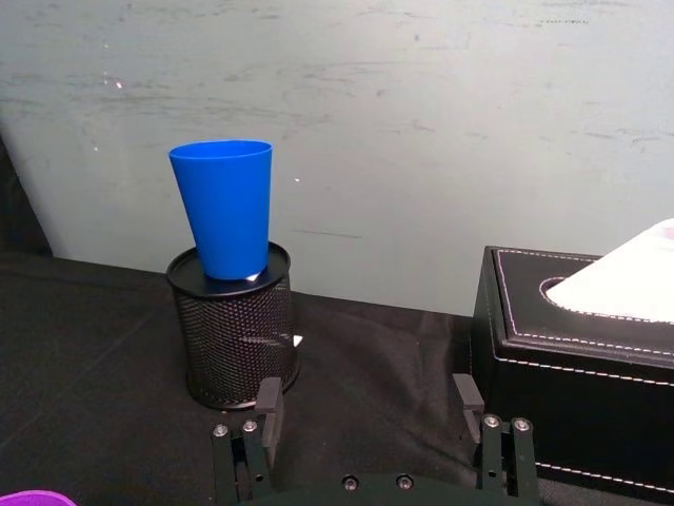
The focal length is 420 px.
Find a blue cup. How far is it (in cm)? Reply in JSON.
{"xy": [223, 176], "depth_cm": 23.3}
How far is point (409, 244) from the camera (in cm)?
66.9
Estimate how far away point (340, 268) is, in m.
0.727
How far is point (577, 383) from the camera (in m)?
0.209
